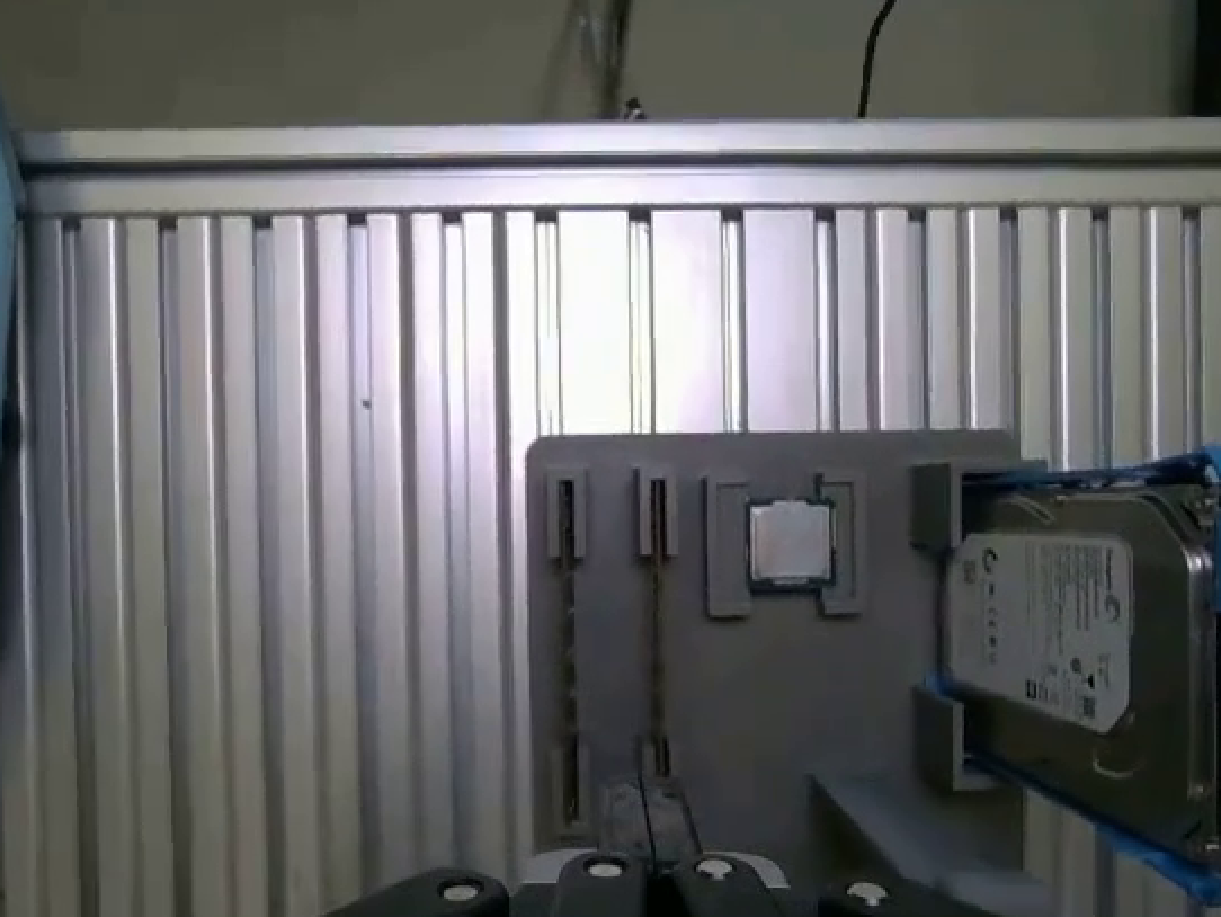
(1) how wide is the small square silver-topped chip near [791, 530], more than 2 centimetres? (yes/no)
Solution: Yes.
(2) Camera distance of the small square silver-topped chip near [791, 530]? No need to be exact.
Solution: It's roughly 36 centimetres from the lens.
